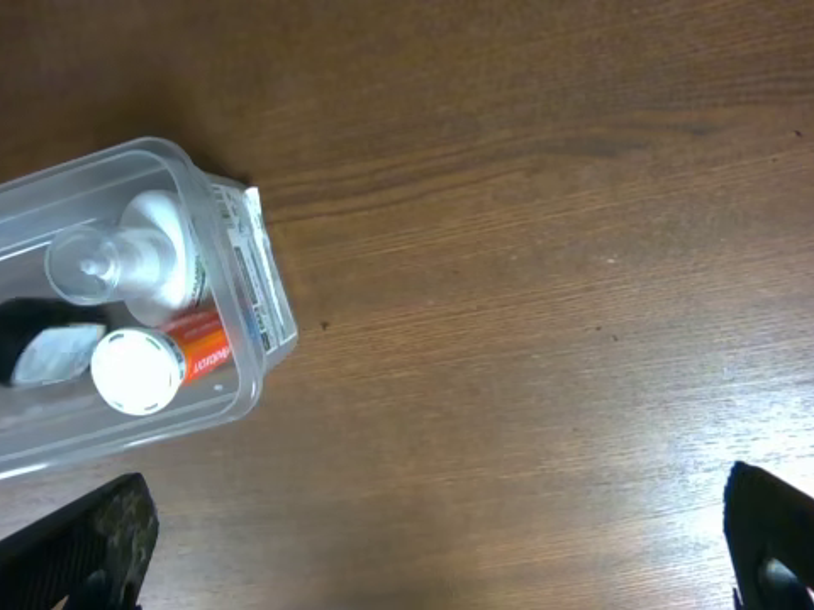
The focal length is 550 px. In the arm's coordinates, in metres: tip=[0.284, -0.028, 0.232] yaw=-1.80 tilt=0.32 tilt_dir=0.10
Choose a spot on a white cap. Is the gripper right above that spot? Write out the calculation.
White cap: pixel (138, 361)
Spot straight below the gripper: (461, 310)
Offset right in the image ≈ -0.118 m
Offset up in the image ≈ -0.003 m
Image right, in the arm's axes = (cos(yaw), sin(yaw)) = (cos(-1.80), sin(-1.80)) = (-0.227, -0.974)
Image up, in the arm's axes = (-sin(yaw), cos(yaw)) = (0.974, -0.227)
Move = offset right × image right + offset up × image up = -0.118 × (-0.227, -0.974) + (-0.003) × (0.974, -0.227) = (0.024, 0.116) m
New position = tip + move = (0.284, -0.028) + (0.024, 0.116) = (0.308, 0.088) m
Length of the move = √(0.024² + 0.116²) = 0.118 m
Lined up (within 0.02 m)? 0.118 ≥ 0.02, so no
